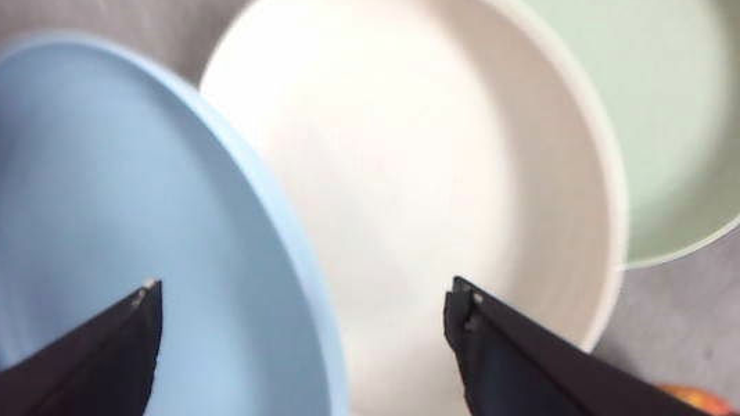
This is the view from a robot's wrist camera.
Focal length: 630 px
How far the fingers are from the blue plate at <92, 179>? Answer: Estimated at 0.124 m.
